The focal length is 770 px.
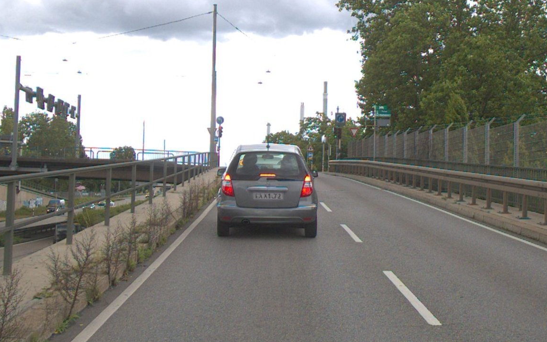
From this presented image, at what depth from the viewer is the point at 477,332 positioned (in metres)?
6.69

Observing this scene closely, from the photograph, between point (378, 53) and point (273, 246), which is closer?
point (273, 246)

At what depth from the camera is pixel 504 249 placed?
12.4 metres

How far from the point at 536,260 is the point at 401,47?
101 ft

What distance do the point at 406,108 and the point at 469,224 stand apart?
27.7m

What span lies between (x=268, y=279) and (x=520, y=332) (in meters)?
3.37

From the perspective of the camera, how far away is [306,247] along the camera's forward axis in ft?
40.7

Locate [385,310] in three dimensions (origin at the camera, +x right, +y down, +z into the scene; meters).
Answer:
(1.11, 1.32, 7.57)

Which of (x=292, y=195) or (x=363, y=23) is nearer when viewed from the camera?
(x=292, y=195)

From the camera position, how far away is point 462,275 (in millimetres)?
9723

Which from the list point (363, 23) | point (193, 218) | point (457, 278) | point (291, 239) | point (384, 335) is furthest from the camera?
point (363, 23)

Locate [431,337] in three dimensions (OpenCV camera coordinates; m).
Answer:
(1.34, 1.34, 6.49)

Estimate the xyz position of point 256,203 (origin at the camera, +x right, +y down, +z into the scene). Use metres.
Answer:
(-0.29, 0.52, 12.99)

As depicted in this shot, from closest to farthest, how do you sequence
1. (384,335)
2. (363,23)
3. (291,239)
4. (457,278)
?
1. (384,335)
2. (457,278)
3. (291,239)
4. (363,23)

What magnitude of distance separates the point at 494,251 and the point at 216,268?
4743 mm

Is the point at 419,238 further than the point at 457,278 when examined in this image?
Yes

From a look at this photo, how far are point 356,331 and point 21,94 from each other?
60.0 m

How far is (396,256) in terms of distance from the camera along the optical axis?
11.4 metres

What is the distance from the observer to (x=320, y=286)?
29.3 feet

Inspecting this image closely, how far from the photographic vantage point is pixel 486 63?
40.5 m

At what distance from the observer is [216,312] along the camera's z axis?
7398mm

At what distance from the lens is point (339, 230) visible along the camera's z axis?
14.9m

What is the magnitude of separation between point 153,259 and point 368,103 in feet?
131
